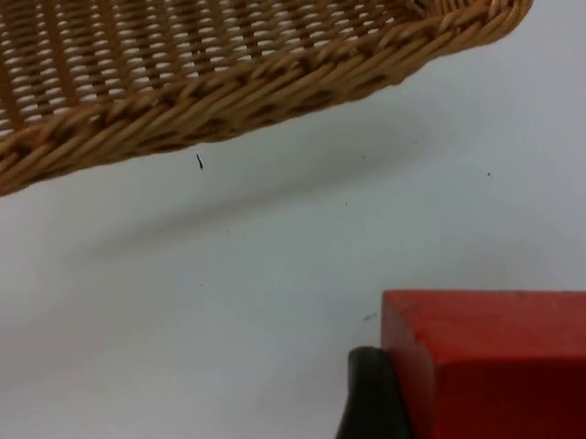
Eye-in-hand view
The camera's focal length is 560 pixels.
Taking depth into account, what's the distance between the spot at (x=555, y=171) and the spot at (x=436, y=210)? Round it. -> 13 centimetres.
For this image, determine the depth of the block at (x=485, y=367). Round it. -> 9 centimetres.
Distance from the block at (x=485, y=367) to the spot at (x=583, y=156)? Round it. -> 51 centimetres.
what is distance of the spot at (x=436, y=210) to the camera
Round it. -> 48 centimetres.
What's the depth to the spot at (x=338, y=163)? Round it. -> 49 centimetres.
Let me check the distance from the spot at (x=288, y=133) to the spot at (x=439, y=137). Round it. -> 14 centimetres.
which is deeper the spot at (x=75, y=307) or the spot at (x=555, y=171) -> The spot at (x=555, y=171).
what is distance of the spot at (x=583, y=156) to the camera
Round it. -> 53 centimetres.
